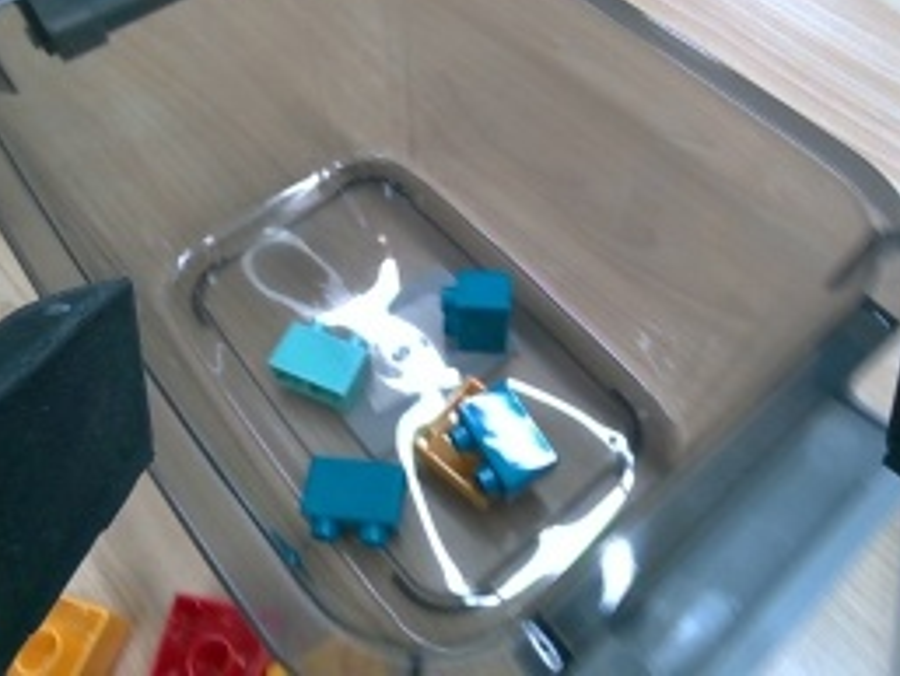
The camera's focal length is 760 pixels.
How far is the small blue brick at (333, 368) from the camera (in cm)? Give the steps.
Physical span ≈ 3.3 cm
Endpoints: (278, 346), (363, 380)
Span in the image = √((363 - 278)² + (380 - 346)²) = 92 px
Distance from the camera = focal length · physical span / span in the image = 760 · 3.3 / 92 = 27.3 cm
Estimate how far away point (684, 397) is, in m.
0.273
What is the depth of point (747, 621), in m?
0.130
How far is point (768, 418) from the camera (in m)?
0.143
